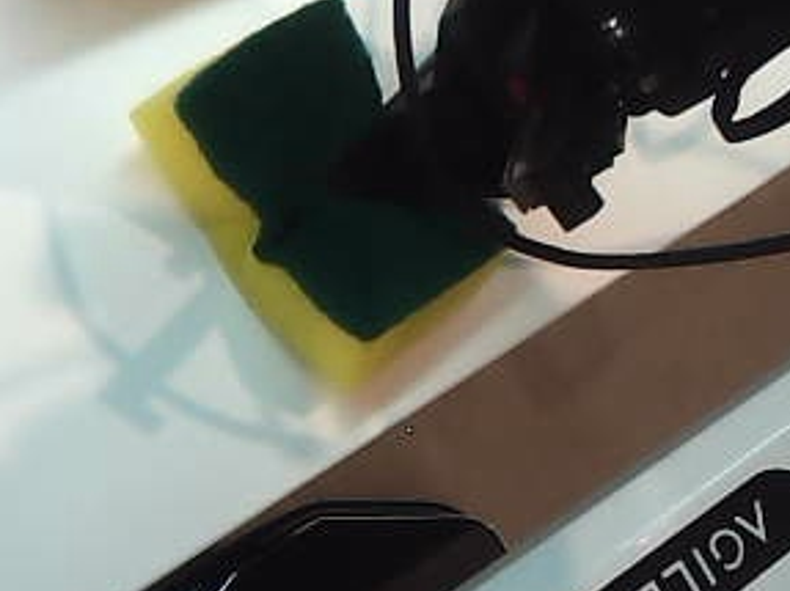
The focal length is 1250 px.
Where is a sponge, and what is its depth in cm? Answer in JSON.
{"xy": [350, 276], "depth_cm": 34.7}
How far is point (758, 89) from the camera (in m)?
0.46
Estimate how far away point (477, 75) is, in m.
0.32
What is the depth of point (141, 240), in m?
0.36
